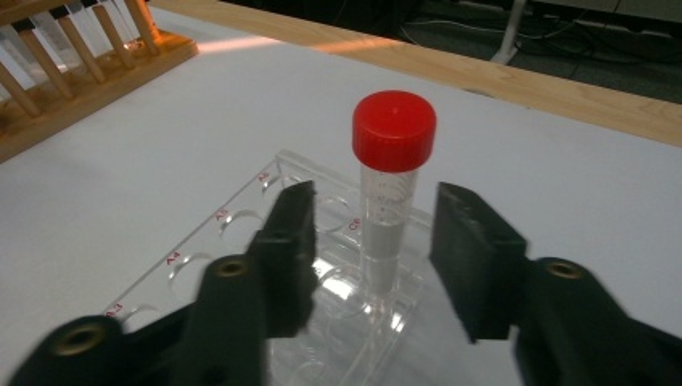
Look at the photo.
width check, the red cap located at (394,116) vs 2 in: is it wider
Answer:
No
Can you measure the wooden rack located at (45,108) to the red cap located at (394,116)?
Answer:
13.8 in
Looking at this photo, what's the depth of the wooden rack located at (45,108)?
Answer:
11.9 in
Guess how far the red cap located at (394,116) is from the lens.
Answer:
3.3 in
